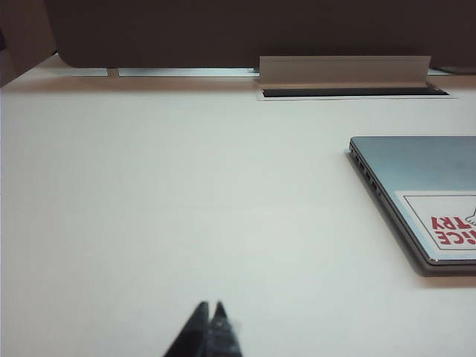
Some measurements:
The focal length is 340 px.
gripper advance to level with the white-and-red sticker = 20.0 cm
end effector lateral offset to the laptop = right by 20.3 cm
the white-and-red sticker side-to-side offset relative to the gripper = right by 19.5 cm
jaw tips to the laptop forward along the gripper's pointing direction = 27.0 cm
